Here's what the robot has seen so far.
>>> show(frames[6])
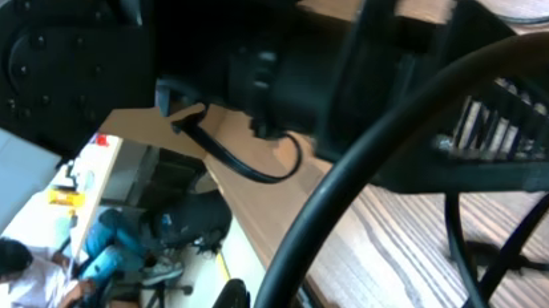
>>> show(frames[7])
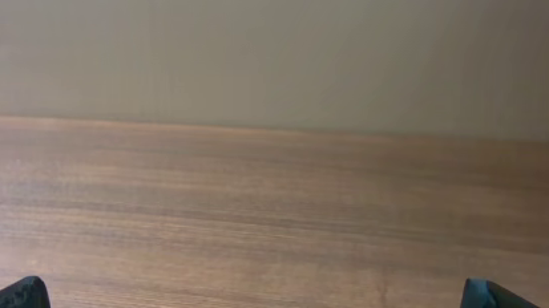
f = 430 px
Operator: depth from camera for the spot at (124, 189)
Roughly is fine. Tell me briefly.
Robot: Roughly 0.5 m.
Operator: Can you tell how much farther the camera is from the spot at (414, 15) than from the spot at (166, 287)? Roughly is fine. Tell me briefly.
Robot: 0.2 m behind.
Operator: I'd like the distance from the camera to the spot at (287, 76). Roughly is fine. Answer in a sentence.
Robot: The camera is 0.6 m from the spot at (287, 76).
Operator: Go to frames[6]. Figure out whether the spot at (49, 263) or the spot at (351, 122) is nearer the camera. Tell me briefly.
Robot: Closer: the spot at (351, 122)
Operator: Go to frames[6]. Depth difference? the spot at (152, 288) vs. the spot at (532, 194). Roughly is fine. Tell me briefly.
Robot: Looks like 2.6 m.
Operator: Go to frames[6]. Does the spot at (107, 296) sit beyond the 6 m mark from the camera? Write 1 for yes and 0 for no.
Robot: 0
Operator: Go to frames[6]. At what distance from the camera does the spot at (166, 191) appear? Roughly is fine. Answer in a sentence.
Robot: That's 2.8 m.
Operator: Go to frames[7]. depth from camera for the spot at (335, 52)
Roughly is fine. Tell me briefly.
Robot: 0.6 m, roughly.
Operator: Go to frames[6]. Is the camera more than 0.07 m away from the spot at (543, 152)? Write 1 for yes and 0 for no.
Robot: 1
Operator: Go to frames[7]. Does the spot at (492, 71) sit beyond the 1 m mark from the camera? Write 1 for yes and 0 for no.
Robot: 0
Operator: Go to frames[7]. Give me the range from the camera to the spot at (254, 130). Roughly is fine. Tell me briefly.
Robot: Approximately 0.6 m.
